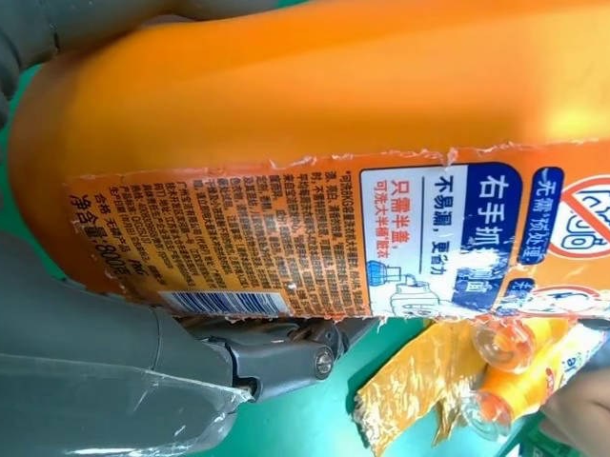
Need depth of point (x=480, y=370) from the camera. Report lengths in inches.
20.3

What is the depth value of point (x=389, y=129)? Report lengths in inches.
3.0

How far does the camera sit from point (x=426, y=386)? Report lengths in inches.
17.5

